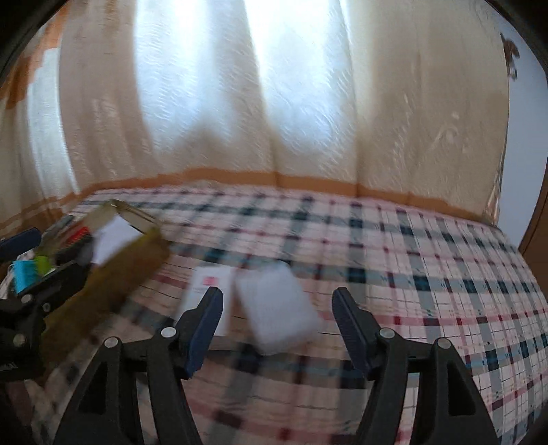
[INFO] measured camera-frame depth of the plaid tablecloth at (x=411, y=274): 21 centimeters
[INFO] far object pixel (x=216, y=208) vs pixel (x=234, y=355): pixel (x=216, y=208)
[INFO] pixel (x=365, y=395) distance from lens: 11 centimeters
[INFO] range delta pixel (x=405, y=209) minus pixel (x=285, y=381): 19 centimeters
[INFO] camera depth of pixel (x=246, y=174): 39 centimeters
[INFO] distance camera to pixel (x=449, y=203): 30 centimeters
